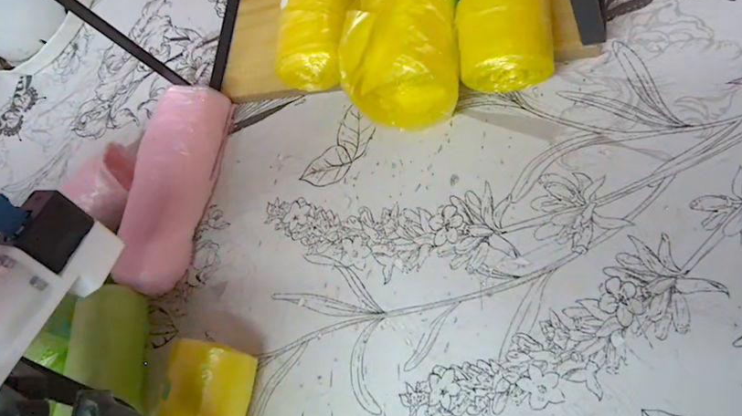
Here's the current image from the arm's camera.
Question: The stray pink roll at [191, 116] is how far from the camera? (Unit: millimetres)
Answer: 446 mm

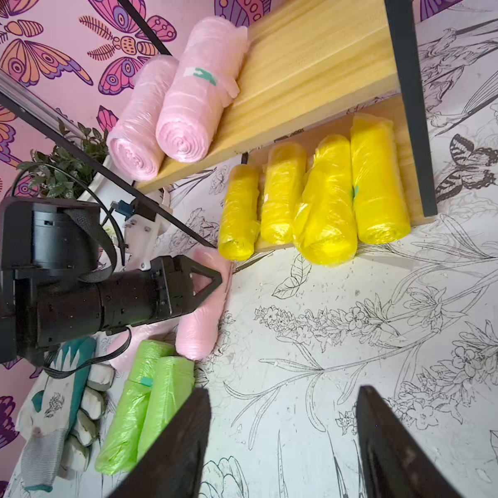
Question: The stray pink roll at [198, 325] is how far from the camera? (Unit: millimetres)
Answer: 363 mm

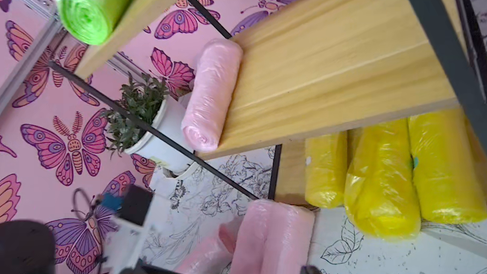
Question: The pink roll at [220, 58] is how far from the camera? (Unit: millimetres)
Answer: 394 mm

